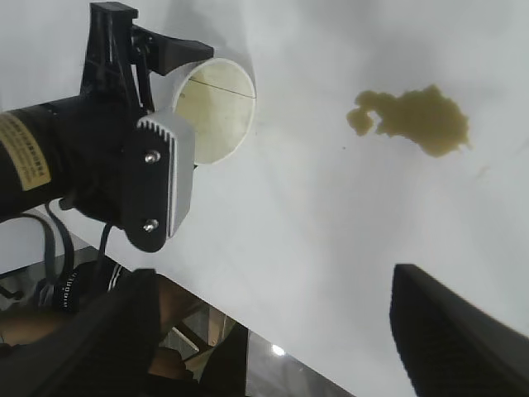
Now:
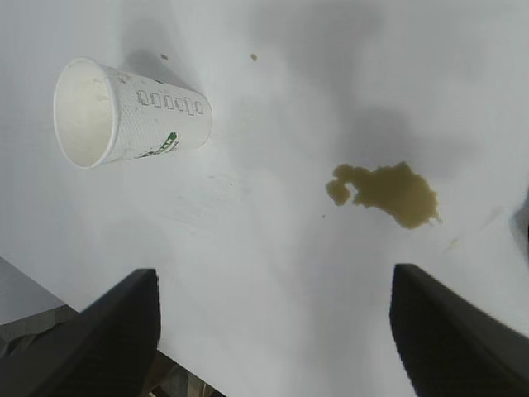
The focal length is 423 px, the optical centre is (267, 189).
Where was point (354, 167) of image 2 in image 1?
[378, 93]
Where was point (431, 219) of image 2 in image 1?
[460, 146]
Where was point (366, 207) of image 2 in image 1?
[390, 136]
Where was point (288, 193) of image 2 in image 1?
[307, 125]
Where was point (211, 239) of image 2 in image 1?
[227, 176]
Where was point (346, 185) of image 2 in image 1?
[369, 114]
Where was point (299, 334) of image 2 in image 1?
[319, 267]
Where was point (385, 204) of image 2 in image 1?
[411, 132]
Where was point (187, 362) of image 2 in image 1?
[208, 296]
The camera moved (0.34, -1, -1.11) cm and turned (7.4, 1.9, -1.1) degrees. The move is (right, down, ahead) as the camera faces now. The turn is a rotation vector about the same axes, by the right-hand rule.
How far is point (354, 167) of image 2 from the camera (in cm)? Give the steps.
In image 1: (378, 93)
Lens distortion: small
Without the rotation = (378, 93) rotated by (-7.4, -1.9, 1.1) degrees = (362, 152)
Disparity in y = 152 − 167 = -15 px
Pixels from centre = 152 − 189 = -37 px
Depth = (focal length × move down − pixels from centre × move ahead) / disparity = (423 × (-1) − (-37) × (-1.11)) / (-15) = (-423 − 41.07) / (-15) = -464.07 / (-15) = 30.9 cm
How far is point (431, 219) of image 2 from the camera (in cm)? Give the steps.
In image 1: (460, 146)
Lens distortion: small
Without the rotation = (460, 146) rotated by (-7.4, -1.9, 1.1) degrees = (443, 205)
Disparity in y = 205 − 219 = -14 px
Pixels from centre = 205 − 189 = 16 px
Depth = (focal length × move down − pixels from centre × move ahead) / disparity = (423 × (-1) − 16 × (-1.11)) / (-14) = (-423 − (-17.76)) / (-14) = -405.24 / (-14) = 28.9 cm
